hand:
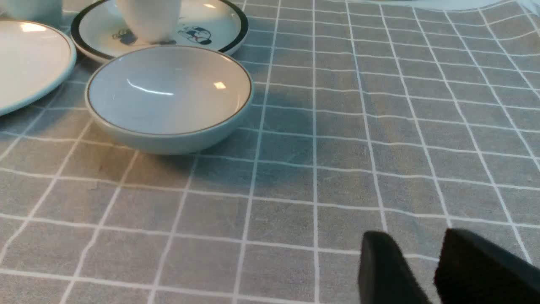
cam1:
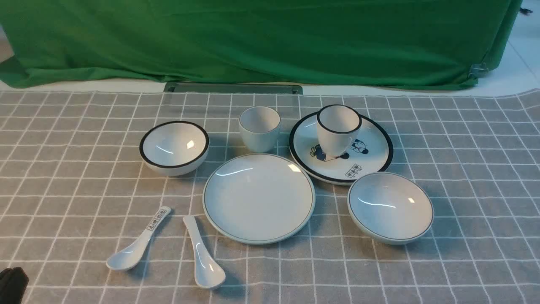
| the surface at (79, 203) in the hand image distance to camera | 27.0 centimeters |
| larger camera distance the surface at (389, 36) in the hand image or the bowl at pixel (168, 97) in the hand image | the surface at (389, 36) in the hand image |
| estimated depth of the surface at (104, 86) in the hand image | 30.8 centimeters |
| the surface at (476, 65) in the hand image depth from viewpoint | 44.5 centimeters |
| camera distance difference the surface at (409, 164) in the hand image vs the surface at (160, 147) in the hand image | 5.3 centimeters |
